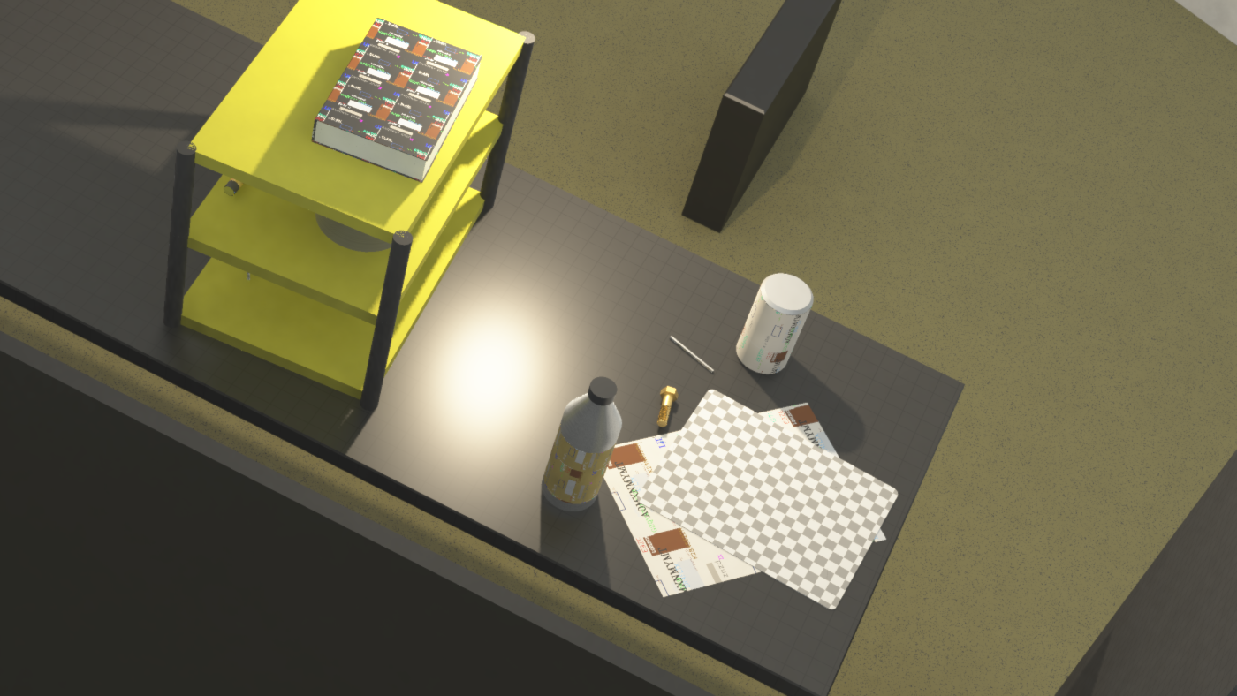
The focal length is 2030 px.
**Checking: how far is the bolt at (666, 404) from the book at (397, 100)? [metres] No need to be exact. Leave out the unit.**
0.5

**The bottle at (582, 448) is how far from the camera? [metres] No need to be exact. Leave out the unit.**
2.2

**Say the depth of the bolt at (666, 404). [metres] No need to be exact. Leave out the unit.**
2.4

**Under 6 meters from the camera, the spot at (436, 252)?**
yes

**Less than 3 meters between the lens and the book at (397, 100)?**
yes

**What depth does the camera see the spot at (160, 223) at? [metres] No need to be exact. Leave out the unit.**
2.5

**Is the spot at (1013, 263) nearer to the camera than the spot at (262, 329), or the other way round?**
spot at (262, 329)

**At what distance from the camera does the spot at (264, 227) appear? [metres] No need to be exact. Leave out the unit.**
2.3

